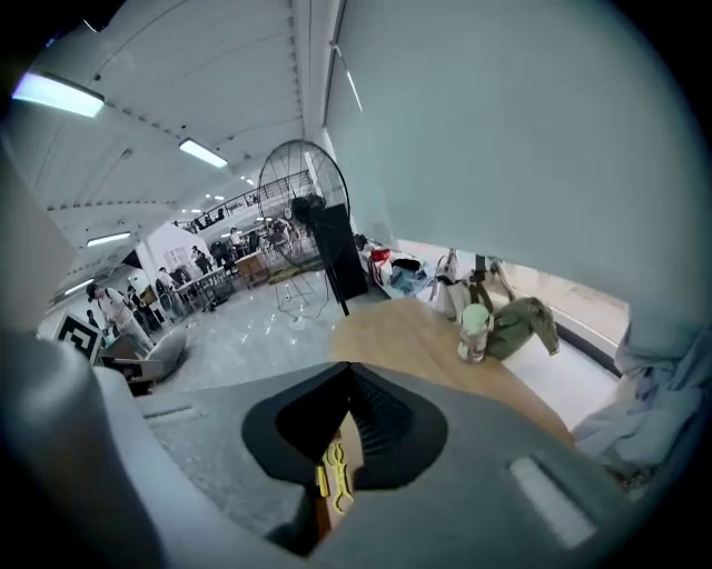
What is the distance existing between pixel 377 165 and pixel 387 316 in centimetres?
119.8

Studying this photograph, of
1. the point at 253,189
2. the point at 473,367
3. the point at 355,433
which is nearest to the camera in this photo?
the point at 355,433

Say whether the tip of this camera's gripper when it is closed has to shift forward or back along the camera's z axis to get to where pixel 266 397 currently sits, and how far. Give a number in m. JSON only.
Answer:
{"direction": "back", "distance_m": 0.046}

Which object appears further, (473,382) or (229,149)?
(229,149)

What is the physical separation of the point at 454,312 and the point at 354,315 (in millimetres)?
481

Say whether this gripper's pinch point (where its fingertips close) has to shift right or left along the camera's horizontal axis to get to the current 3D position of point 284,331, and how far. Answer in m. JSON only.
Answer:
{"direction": "left", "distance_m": 0.735}

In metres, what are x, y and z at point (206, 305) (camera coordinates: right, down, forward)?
(-3.874, 0.675, 3.721)

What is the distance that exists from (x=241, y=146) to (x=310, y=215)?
3.307 meters

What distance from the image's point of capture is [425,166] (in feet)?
2.442

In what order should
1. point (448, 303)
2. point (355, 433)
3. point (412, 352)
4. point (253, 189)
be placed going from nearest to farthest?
point (355, 433)
point (412, 352)
point (448, 303)
point (253, 189)

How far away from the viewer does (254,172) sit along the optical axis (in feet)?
11.208

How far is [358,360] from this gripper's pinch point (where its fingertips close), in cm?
54.2

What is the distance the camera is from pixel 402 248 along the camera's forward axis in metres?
1.567

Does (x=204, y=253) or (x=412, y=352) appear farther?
(x=204, y=253)

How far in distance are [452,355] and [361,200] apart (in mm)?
2002

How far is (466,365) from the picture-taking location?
42.3 cm

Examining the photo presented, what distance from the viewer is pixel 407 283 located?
1009 millimetres

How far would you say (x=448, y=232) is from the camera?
79.6 cm

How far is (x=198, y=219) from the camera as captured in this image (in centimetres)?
355.1

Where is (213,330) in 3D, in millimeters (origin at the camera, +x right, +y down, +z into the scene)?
(-2370, 877, 2386)

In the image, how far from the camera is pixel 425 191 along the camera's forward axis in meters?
0.835

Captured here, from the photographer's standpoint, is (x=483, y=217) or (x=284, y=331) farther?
(x=284, y=331)

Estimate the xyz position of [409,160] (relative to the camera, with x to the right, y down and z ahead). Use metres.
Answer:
(0.352, -0.703, 0.836)

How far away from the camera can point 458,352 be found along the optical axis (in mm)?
444

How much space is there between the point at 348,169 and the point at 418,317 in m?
2.109

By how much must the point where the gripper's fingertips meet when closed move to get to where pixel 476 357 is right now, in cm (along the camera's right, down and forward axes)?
(38.1, 17.5, 29.6)

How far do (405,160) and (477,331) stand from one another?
0.997 metres
